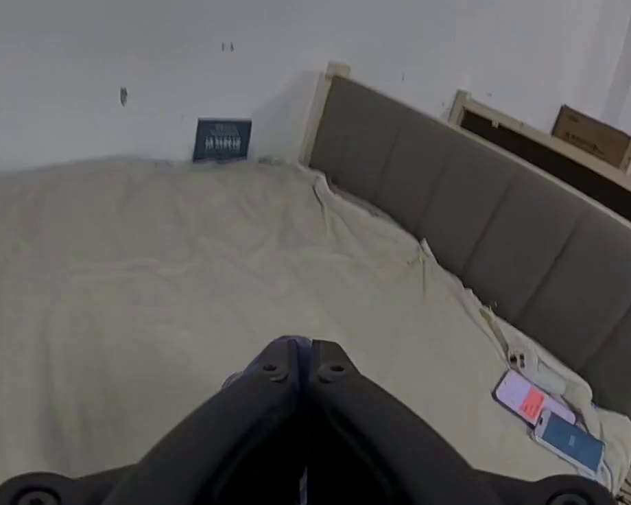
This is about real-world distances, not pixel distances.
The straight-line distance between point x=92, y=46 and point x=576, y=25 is 285 cm.
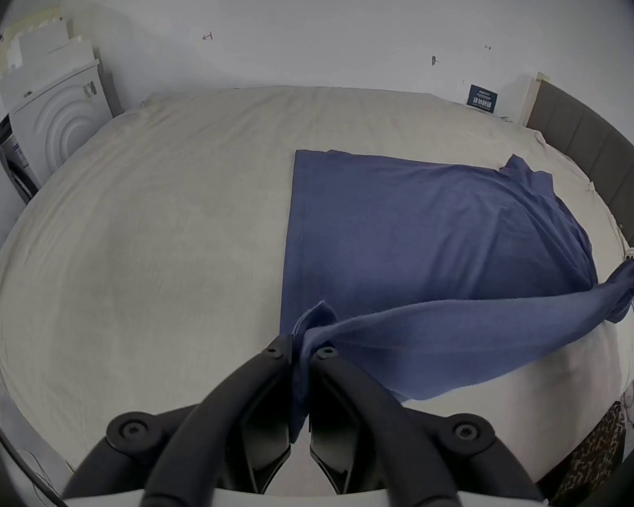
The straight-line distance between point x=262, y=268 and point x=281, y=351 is 16 cm.
